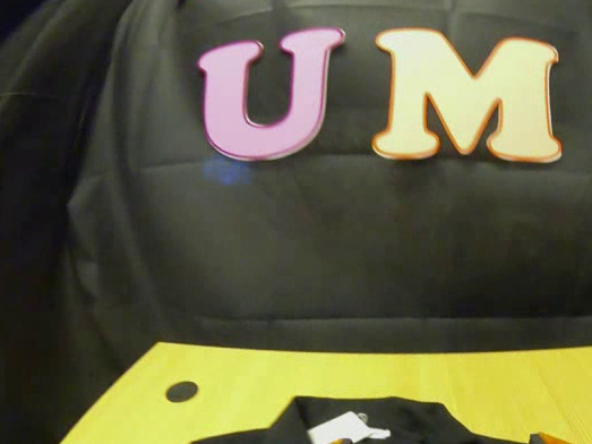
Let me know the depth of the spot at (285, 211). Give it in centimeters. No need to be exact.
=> The depth is 69 cm.
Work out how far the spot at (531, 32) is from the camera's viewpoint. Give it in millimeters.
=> That's 478 mm.
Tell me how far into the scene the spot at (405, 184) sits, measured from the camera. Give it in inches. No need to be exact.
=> 24 in or so.
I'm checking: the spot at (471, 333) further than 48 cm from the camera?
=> Yes.
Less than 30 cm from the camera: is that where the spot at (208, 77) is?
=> No.
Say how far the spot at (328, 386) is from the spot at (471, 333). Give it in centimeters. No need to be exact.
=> Looks like 36 cm.
